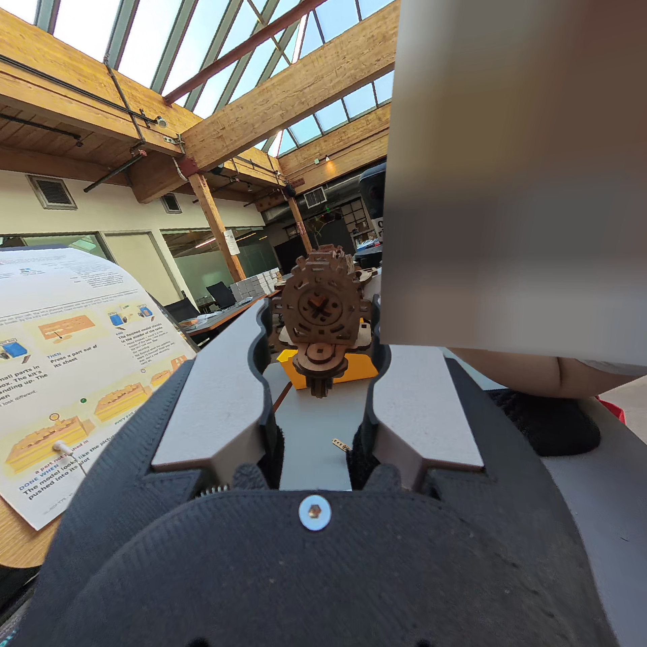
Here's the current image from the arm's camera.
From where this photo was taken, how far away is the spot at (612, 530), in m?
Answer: It's 0.254 meters away.
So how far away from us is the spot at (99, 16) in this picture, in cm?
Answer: 321.2 centimeters from the camera.
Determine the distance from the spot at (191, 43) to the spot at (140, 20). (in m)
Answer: Straight line: 0.925 meters.
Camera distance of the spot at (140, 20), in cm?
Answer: 353.2 centimeters, roughly.
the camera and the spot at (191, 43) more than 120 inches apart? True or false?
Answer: True
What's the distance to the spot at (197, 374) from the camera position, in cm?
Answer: It's 8.6 centimeters away.
